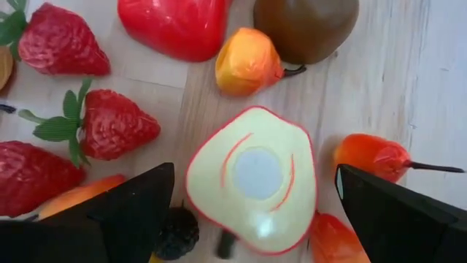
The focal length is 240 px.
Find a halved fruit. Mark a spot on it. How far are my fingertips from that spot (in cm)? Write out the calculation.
Where the fingertips would meet: at (256, 172), depth ≈ 10.9 cm
Halved fruit: at (251, 179), depth ≈ 10.0 cm
Forward = object depth − fingertip depth = 10.0 − 10.9 = -0.9 cm
Right of the fingertips ≈ -0.3 cm
Down from the fingertips ≈ 0.1 cm
Total distance = √(forward² + right² + down²) = √((-0.9)² + (-0.3)² + 0.1²) = 1.0 cm
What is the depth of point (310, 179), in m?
0.104
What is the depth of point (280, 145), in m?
0.103
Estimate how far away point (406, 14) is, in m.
0.138
